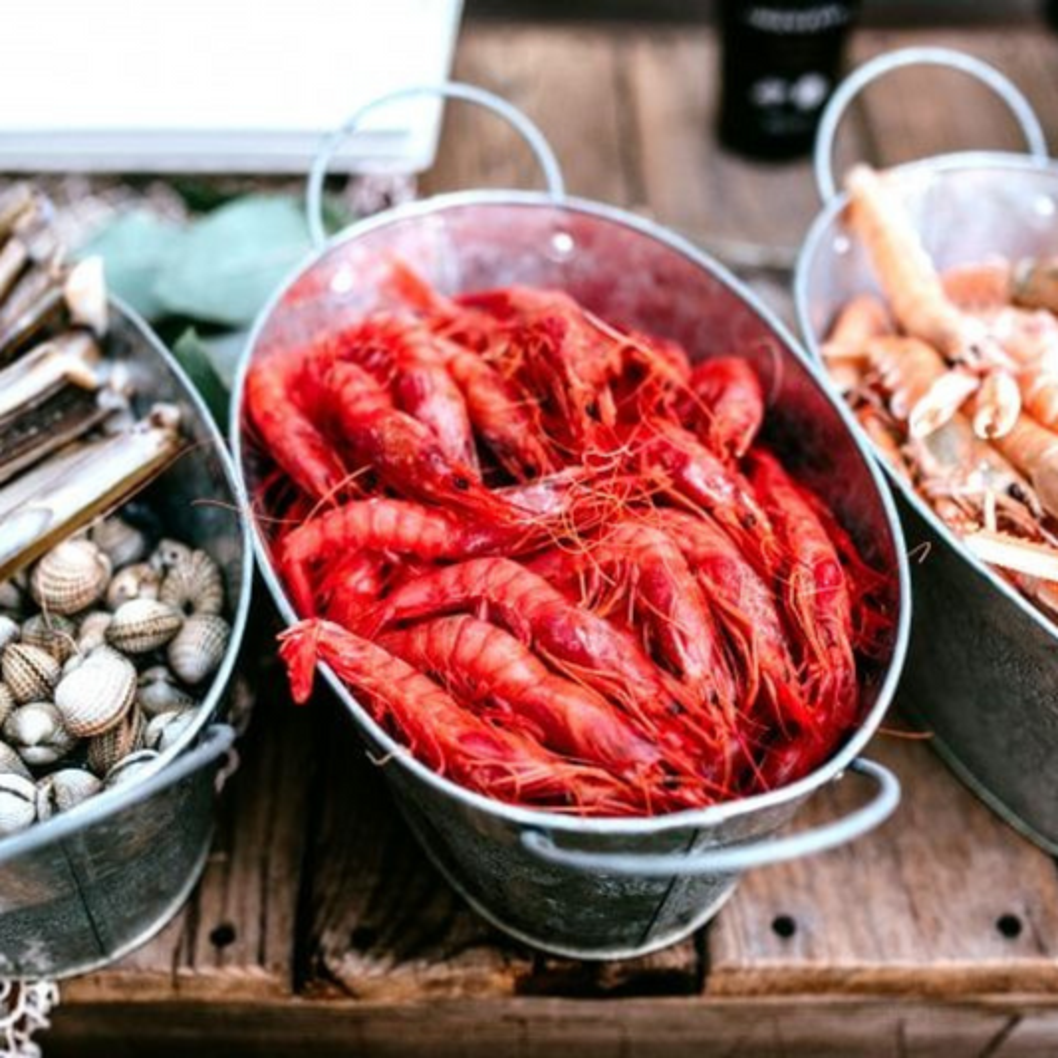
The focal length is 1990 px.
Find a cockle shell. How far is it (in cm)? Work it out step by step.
Position in the image: (96, 693)
Opposite edges: (70, 731), (122, 658)
Apparent size = √((122 - 70)² + (731 - 658)²) = 90 px
Real size ≈ 3.0 cm
Distance from the camera = focal length · real size / apparent size = 1990 · 3.0 / 90 = 66.3 cm
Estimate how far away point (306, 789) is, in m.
0.782
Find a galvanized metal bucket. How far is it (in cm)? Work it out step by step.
Position in the image: (810, 431)
Opposite edges: (495, 98), (667, 943)
Apparent size = √((667 - 495)² + (943 - 98)²) = 862 px
Real size ≈ 32.5 cm
Distance from the camera = focal length · real size / apparent size = 1990 · 32.5 / 862 = 75.0 cm
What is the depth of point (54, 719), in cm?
68.3
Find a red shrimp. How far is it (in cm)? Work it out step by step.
Position in the image: (447, 725)
Opposite edges: (280, 638), (642, 808)
Apparent size = √((642 - 280)² + (808 - 638)²) = 400 px
Real size ≈ 13.2 cm
Distance from the camera = focal length · real size / apparent size = 1990 · 13.2 / 400 = 65.7 cm
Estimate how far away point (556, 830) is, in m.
0.617
